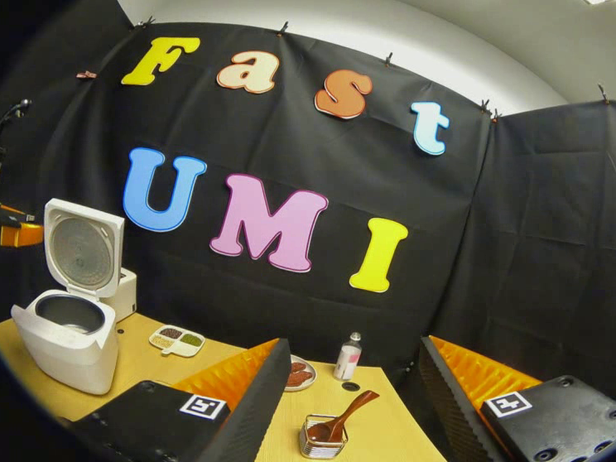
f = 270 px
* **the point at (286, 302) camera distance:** 916 millimetres
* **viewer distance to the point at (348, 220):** 932 millimetres
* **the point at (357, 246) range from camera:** 937 millimetres
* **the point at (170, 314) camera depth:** 875 millimetres
